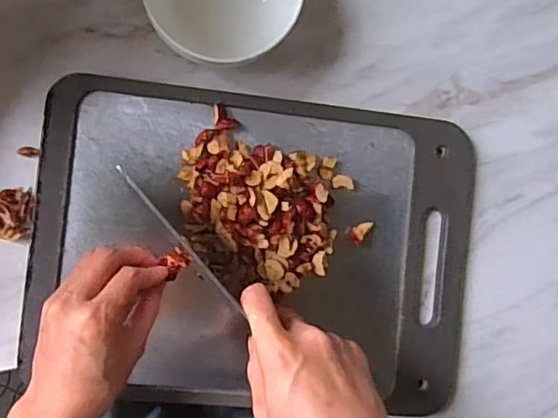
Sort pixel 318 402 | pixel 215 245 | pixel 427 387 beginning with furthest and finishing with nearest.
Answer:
pixel 427 387 > pixel 215 245 > pixel 318 402

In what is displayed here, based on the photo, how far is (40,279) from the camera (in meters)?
0.409

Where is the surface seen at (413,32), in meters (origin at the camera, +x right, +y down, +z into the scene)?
(0.115, -0.154, 0.490)

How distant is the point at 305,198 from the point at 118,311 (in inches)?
6.73

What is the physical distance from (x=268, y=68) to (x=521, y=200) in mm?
254

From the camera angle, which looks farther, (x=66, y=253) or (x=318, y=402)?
(x=66, y=253)

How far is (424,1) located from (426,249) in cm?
21.7

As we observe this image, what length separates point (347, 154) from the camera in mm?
464

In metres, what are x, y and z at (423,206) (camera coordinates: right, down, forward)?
(0.120, -0.003, 0.479)

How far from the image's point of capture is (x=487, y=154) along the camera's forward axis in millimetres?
506

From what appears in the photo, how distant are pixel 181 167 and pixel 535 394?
0.368m

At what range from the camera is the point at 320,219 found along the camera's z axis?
0.444 m

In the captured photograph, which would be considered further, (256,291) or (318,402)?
(256,291)

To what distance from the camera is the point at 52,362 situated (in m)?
0.349

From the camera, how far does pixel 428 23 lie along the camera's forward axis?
19.44 inches

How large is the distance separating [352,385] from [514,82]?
0.331 meters

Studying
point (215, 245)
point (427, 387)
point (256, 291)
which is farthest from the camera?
point (427, 387)

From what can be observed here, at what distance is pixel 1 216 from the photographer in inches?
15.97

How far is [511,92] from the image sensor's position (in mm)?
513

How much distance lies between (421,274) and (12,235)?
337 mm

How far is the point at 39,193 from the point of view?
408mm

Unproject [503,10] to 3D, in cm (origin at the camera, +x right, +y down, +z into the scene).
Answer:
(19.8, -17.8, 51.0)

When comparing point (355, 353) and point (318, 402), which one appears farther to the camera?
point (355, 353)
